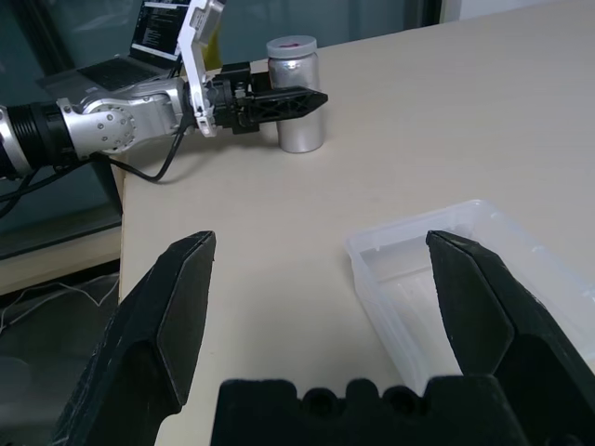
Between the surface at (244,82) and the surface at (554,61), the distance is 19.8 inches.
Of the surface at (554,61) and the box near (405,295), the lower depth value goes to the box near (405,295).
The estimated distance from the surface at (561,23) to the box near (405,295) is 32.4 inches.
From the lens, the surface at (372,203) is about 12.7 inches away.
